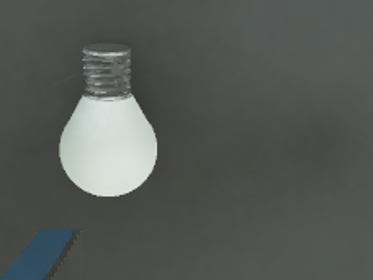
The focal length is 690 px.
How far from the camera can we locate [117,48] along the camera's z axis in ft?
0.81

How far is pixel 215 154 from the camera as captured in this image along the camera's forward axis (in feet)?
0.90

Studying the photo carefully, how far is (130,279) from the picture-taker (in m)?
0.30

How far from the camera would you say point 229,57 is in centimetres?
26.1

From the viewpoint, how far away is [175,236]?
289mm

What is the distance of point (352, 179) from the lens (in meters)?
0.27

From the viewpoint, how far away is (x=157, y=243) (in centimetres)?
29.1
